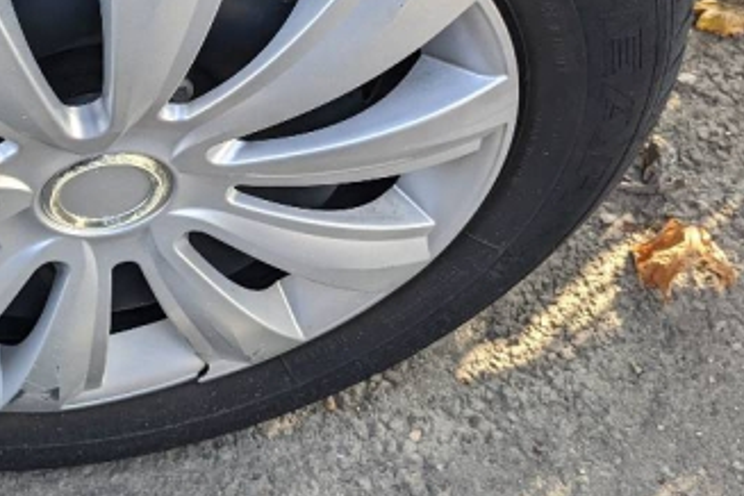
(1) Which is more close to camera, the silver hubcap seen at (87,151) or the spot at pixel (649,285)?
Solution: the silver hubcap seen at (87,151)
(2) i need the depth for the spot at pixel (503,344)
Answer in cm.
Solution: 132.2 cm
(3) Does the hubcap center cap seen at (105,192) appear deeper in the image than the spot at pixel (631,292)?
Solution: no
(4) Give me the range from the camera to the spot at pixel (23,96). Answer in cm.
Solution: 99.9 cm
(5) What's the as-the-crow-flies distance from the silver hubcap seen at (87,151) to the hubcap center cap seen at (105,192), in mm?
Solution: 40 mm
